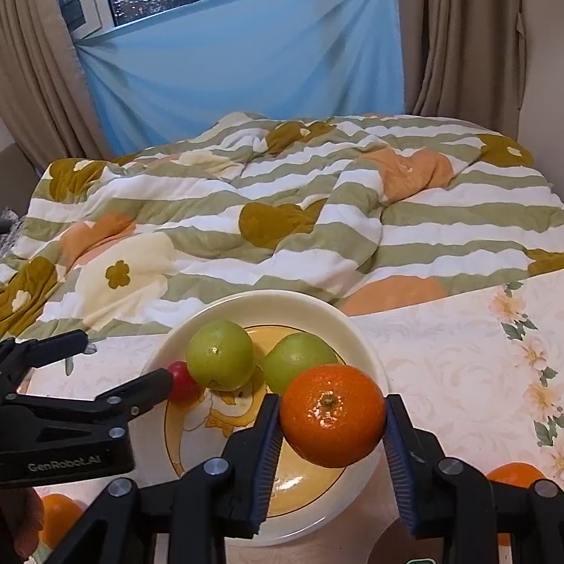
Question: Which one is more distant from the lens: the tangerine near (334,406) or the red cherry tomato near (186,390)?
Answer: red cherry tomato

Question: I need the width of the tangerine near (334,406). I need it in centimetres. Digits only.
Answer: 3.4

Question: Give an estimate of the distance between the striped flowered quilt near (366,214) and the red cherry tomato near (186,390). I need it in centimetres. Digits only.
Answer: 50.1

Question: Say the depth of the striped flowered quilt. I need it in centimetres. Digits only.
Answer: 62.2

